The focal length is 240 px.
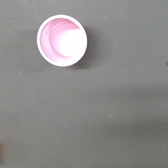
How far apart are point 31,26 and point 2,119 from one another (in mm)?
233

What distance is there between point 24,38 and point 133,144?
0.358 meters

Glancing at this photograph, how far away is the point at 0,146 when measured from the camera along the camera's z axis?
0.604 metres

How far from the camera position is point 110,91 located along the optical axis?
557 millimetres

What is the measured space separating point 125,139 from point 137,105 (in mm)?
94

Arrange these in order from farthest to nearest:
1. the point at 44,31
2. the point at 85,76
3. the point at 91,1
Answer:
the point at 85,76 > the point at 91,1 > the point at 44,31

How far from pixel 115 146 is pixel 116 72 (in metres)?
0.188

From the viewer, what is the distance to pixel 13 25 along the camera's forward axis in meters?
0.535

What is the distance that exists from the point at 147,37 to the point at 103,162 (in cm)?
32.3

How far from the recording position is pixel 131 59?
21.19 inches

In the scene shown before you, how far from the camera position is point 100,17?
0.521 m

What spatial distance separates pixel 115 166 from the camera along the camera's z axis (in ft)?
1.972

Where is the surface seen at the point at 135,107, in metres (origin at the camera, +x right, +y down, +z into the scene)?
(0.121, 0.056, 0.563)

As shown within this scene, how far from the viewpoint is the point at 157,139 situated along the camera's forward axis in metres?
0.579

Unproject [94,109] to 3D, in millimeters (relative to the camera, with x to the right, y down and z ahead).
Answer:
(26, 62, 569)

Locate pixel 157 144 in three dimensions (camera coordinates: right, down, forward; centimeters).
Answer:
(18.4, 15.3, 58.2)

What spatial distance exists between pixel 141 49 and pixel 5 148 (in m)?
0.412

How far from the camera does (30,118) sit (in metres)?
0.583

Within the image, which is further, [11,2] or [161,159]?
[161,159]

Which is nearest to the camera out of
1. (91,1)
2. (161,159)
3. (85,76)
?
(91,1)

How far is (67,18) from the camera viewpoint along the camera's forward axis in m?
0.433

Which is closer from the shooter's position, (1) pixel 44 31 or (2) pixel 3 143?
(1) pixel 44 31

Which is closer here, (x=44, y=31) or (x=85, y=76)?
(x=44, y=31)
